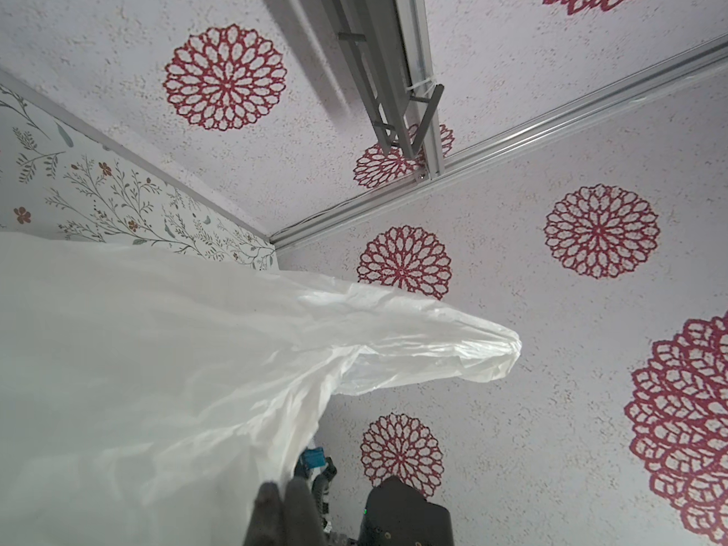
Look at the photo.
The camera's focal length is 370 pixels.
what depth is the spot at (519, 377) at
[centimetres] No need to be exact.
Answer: That's 80 centimetres.
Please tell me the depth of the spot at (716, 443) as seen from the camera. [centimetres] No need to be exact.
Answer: Roughly 71 centimetres from the viewpoint.
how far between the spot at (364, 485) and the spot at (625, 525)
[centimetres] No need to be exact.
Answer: About 45 centimetres, straight-line.
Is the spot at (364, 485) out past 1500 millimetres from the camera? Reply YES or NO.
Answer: NO
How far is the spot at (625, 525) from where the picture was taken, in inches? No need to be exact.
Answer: Maybe 28 inches.
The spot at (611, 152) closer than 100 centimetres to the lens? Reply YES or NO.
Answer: YES
